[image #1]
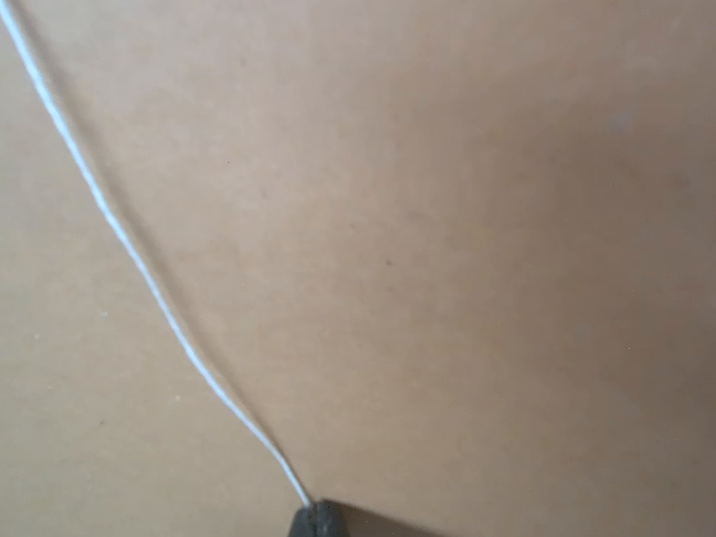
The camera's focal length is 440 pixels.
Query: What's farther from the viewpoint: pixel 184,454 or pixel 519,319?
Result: pixel 184,454
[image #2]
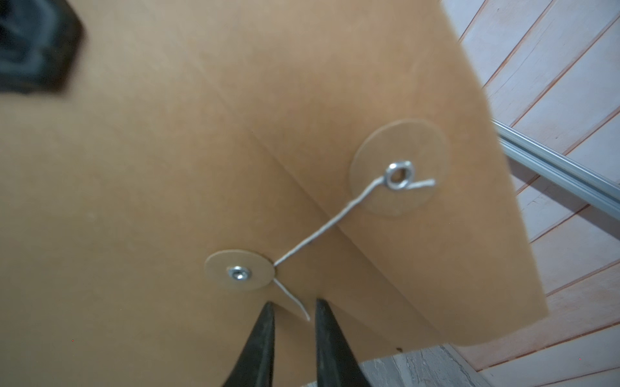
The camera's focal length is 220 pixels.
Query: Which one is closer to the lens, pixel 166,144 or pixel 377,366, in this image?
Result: pixel 166,144
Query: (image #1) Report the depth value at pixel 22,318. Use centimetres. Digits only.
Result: 8.7
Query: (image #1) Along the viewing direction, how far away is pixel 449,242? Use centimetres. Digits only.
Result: 6.3
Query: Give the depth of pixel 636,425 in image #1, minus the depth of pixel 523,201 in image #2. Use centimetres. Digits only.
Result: -30.6
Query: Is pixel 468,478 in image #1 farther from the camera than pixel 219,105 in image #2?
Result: Yes.
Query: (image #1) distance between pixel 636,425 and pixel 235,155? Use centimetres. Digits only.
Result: 7.2
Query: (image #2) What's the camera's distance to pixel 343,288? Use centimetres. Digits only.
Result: 8.7
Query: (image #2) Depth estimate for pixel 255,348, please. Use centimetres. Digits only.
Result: 6.8
